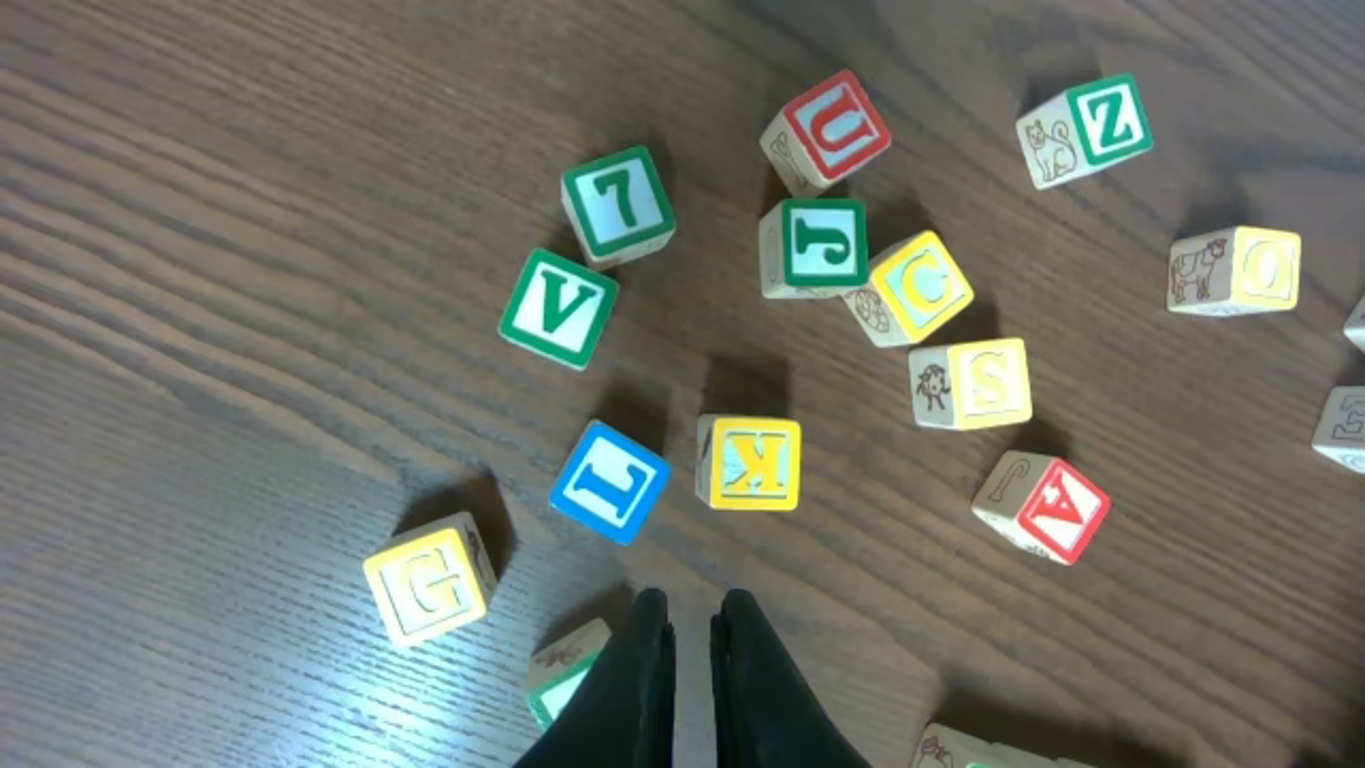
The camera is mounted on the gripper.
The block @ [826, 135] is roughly 3.8 centimetres across.
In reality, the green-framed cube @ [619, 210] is 3.2 centimetres wide.
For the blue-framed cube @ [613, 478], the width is 3.1 centimetres.
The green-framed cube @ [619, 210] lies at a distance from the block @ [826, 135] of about 7.5 centimetres.
